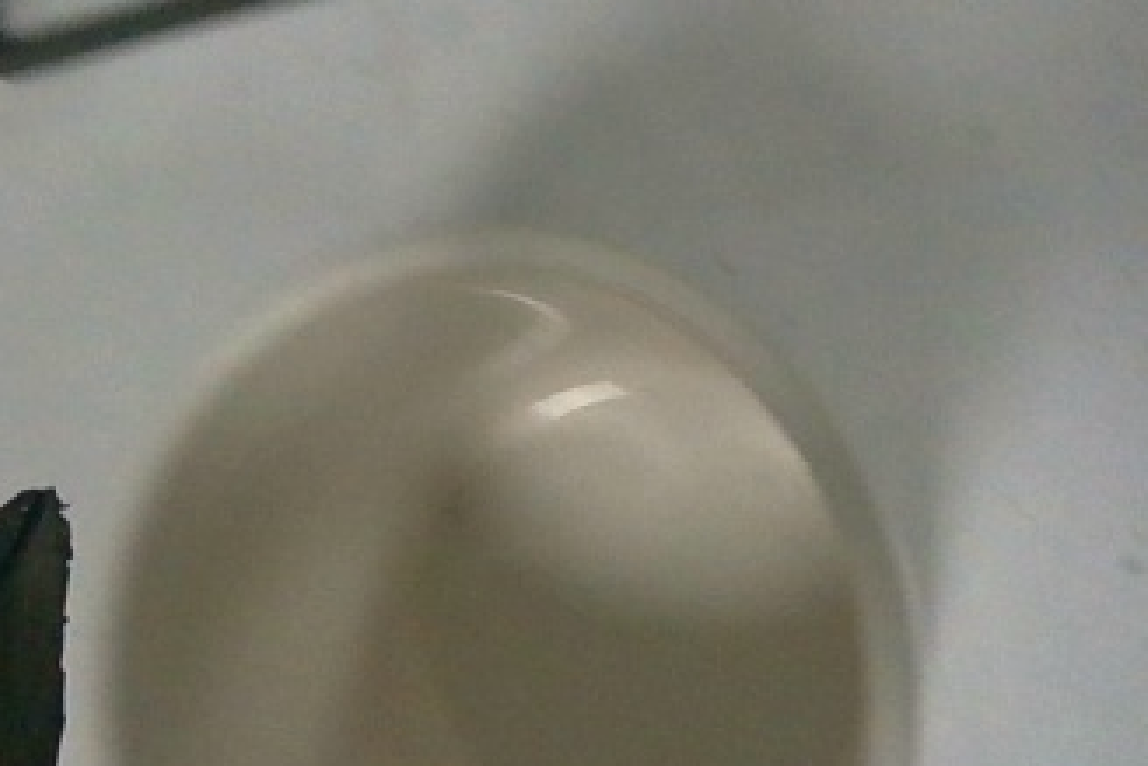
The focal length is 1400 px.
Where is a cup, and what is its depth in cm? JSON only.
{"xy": [516, 641], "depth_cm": 23.0}
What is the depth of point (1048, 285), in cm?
21.7
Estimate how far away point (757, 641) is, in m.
0.218
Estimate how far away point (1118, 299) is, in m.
0.213
